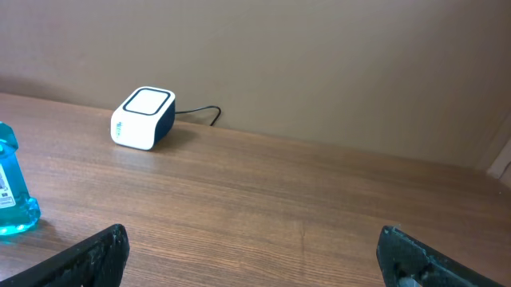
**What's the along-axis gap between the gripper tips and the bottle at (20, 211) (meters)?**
Ignoring sideways offset, the bottle at (20, 211) is ahead of the fingertips along the gripper's axis by 0.153m.

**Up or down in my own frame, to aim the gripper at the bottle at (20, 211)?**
In the end effector's frame, the vertical direction toward the bottle at (20, 211) is down.

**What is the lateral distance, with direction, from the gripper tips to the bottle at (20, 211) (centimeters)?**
With respect to the gripper tips, the lateral displacement of the bottle at (20, 211) is 25.9cm left.

